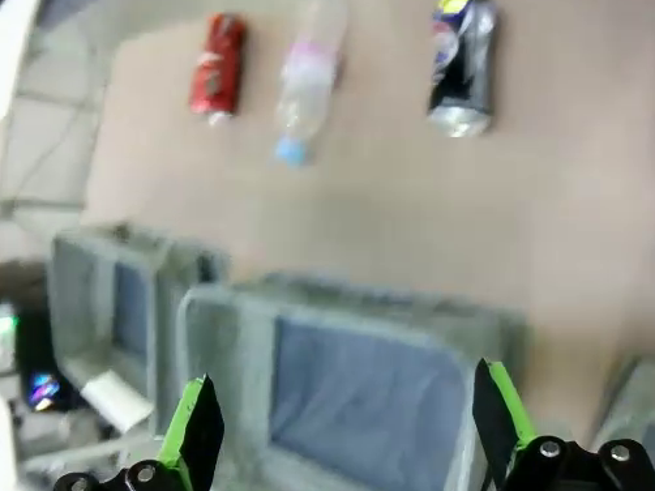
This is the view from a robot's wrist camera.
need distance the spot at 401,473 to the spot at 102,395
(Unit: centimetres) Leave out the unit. 42.5
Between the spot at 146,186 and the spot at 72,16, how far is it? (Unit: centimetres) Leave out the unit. 312.4
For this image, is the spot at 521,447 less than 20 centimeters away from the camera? yes
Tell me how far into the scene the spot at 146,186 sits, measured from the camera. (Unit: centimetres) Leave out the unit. 67.0
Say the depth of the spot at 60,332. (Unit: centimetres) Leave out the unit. 64.4
